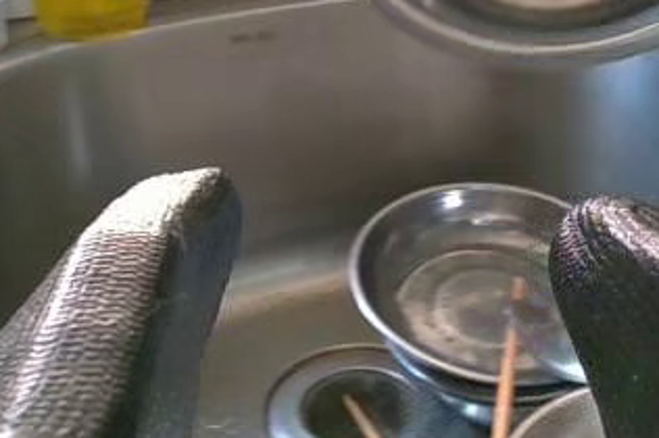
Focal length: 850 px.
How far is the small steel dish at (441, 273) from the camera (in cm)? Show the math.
Real span ≈ 9.9 cm
Edge pixels: (353, 249), (510, 293)
Span in the image = √((510 - 353)² + (293 - 249)²) = 163 px
Depth = focal length × real span / span in the image = 850 × 9.9 / 163 = 51.6 cm
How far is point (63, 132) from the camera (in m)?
0.513
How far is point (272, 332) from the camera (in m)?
0.570
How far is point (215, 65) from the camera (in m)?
0.566
